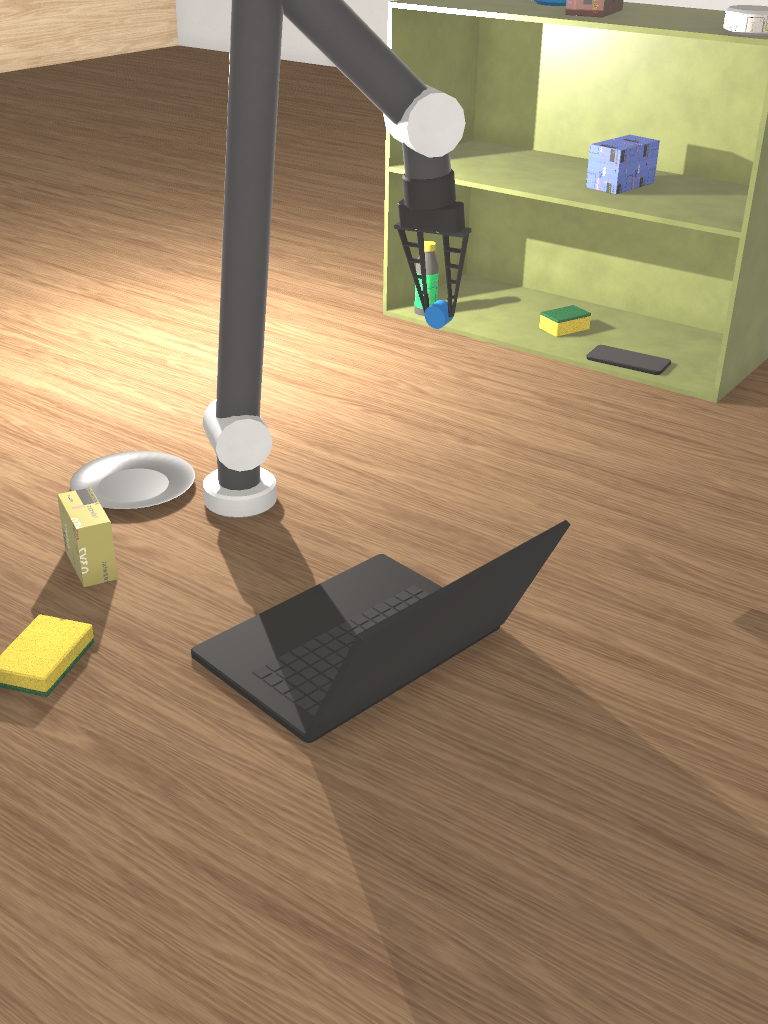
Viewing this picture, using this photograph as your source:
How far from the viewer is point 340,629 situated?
1389 millimetres

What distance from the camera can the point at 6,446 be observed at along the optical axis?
1.823m

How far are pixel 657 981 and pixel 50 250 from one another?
7.369 feet

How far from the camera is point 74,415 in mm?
1926

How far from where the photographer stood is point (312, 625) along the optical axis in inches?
54.98

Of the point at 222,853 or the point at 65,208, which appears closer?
the point at 222,853

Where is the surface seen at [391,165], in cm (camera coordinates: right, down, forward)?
(1.4, -66.9, 222.1)

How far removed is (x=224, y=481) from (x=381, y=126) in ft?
8.791

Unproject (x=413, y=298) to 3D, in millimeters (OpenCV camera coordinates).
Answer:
(62, -451, 2430)

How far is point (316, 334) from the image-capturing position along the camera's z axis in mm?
2266

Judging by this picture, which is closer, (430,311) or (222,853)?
(222,853)

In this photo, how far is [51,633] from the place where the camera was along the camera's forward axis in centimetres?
134.9

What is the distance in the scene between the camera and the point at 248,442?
5.224 feet

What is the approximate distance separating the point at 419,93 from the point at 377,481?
1.853 feet

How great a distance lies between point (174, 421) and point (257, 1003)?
113.7 cm

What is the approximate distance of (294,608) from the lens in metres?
1.427

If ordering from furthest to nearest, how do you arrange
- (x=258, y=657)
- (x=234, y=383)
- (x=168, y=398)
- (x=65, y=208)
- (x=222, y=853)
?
(x=65, y=208) → (x=168, y=398) → (x=234, y=383) → (x=258, y=657) → (x=222, y=853)
